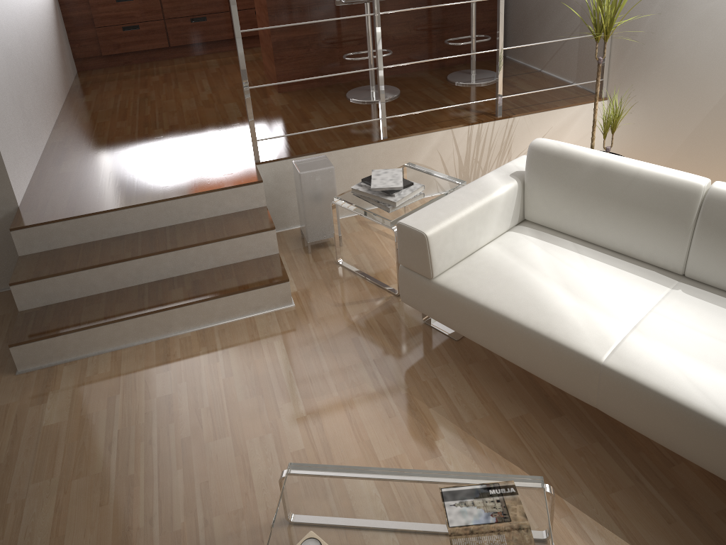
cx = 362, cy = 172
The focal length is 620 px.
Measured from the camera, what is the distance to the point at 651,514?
187cm

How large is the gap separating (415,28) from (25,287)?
3.22 m

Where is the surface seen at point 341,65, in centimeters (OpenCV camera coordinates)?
(-16, -82, 473)

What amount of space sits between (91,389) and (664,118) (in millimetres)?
3256

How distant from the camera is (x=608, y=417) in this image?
222 centimetres

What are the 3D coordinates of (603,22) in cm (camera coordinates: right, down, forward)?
(119, -74, 306)

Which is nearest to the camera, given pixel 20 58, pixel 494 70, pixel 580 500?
pixel 580 500

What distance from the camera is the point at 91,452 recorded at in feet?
7.36

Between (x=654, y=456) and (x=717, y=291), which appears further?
(x=717, y=291)

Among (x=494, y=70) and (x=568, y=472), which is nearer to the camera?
(x=568, y=472)

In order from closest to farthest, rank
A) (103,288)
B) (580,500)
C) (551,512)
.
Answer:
1. (551,512)
2. (580,500)
3. (103,288)

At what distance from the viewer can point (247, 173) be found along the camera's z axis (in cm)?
331

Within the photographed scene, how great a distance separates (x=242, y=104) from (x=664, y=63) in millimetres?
2743

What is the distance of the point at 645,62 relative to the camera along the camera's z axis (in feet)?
11.9

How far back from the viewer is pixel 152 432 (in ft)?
7.57

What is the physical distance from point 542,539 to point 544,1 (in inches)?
147

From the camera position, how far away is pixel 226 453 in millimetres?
2192

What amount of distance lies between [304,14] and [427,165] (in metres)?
1.54

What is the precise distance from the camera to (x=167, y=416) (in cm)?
238

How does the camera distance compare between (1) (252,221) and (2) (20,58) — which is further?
(2) (20,58)

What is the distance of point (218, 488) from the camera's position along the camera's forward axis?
206 cm

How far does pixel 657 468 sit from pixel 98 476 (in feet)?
6.16

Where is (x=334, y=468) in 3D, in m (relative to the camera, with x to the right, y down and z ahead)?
(-0.08, 0.86, 1.81)
